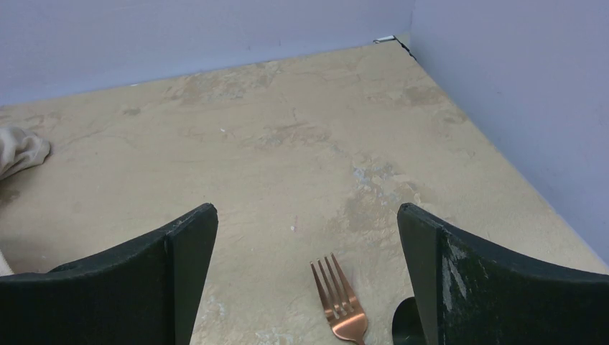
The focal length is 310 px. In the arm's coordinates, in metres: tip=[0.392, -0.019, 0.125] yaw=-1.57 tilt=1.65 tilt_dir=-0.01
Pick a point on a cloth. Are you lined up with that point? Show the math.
Cloth: at (24, 147)
Where the gripper would land, going straight down: (318, 302)
Offset right in the image ≈ -0.324 m
Offset up in the image ≈ 0.170 m
Image right, in the arm's axes = (cos(yaw), sin(yaw)) = (cos(-1.57), sin(-1.57)) = (0.001, -1.000)
Image up, in the arm's axes = (-sin(yaw), cos(yaw)) = (1.000, 0.001)
Move = offset right · image right + offset up · image up = -0.324 · (0.001, -1.000) + 0.170 · (1.000, 0.001) = (0.170, 0.324) m
Target = tip + move = (0.392, -0.019) + (0.170, 0.324) = (0.562, 0.305) m
Distance to move = √(0.170² + 0.324²) = 0.366 m
Lined up (within 0.02 m)? 0.366 ≥ 0.02, so no
